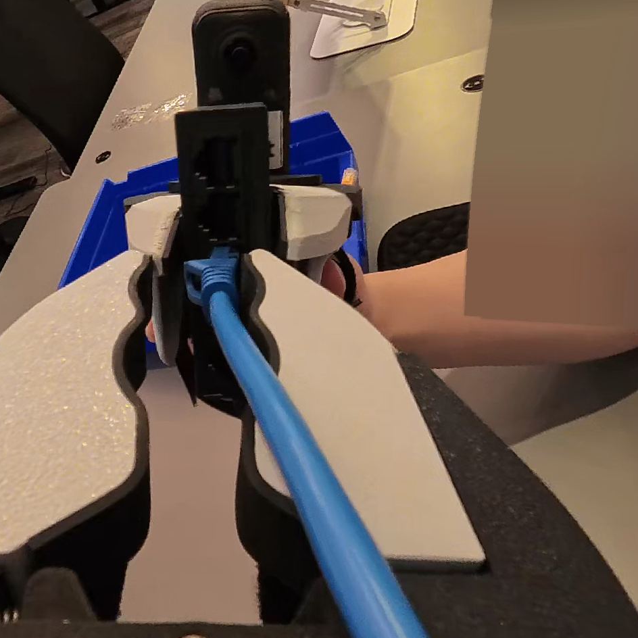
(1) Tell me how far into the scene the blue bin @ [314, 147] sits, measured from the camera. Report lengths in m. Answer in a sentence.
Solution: Along the camera's viewing axis, the blue bin @ [314, 147] is 0.593 m out.
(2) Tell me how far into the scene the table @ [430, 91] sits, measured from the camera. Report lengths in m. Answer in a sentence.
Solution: Along the camera's viewing axis, the table @ [430, 91] is 0.715 m out.
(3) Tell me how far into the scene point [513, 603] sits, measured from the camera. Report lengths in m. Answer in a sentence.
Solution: Along the camera's viewing axis, point [513, 603] is 0.067 m out.
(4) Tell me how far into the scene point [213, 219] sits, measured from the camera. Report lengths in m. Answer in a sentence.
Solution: Along the camera's viewing axis, point [213, 219] is 0.151 m out.
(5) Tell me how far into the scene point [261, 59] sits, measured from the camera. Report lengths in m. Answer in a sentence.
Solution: Along the camera's viewing axis, point [261, 59] is 0.244 m out.
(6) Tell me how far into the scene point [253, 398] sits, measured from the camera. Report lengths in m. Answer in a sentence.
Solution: Along the camera's viewing axis, point [253, 398] is 0.086 m out.
